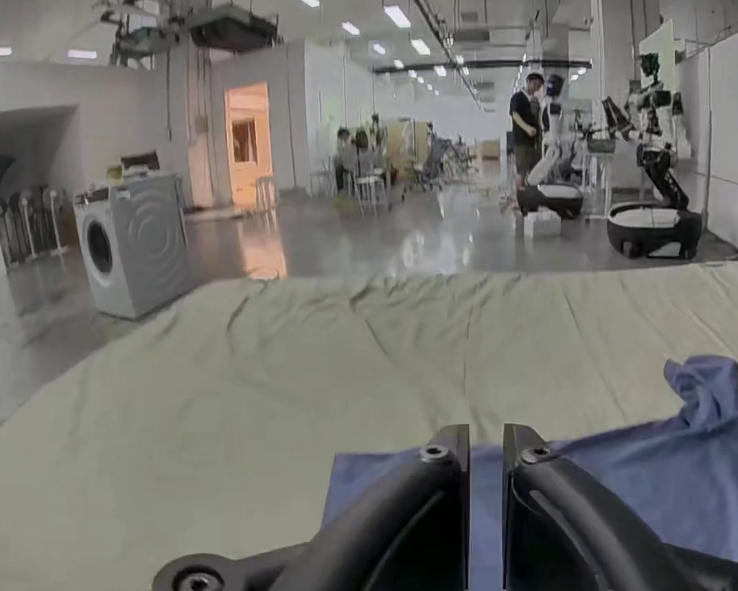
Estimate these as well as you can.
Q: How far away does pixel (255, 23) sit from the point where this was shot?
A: 5.82 meters
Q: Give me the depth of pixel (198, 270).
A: 3.70 meters
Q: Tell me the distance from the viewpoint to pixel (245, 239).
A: 4.69 meters
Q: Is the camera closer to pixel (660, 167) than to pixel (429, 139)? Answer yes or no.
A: Yes
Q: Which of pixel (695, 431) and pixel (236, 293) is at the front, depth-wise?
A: Pixel (695, 431)
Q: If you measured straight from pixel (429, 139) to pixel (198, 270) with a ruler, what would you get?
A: 4.65 meters
